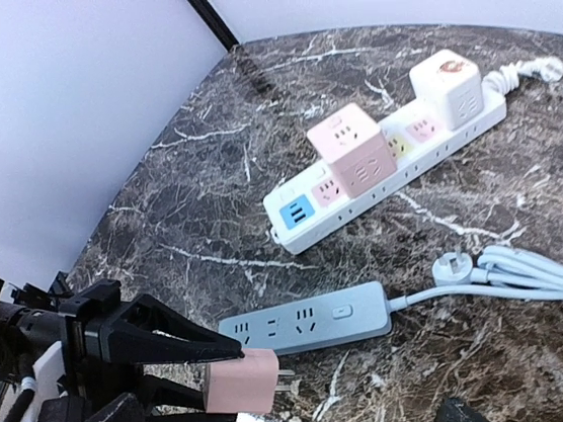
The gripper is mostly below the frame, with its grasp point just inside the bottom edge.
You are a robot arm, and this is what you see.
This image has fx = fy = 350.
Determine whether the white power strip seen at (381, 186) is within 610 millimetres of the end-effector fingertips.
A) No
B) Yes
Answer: B
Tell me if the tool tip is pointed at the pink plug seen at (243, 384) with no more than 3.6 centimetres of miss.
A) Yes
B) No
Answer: B
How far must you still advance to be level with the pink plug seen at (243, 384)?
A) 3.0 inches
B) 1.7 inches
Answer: A
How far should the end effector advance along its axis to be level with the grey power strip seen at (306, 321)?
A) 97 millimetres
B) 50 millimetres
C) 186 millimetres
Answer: C
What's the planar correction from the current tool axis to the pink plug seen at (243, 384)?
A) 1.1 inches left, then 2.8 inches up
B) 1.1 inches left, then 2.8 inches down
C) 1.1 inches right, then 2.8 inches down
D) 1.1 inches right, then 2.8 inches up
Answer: B
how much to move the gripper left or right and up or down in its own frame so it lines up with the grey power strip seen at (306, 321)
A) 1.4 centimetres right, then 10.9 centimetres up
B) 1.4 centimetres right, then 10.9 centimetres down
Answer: B
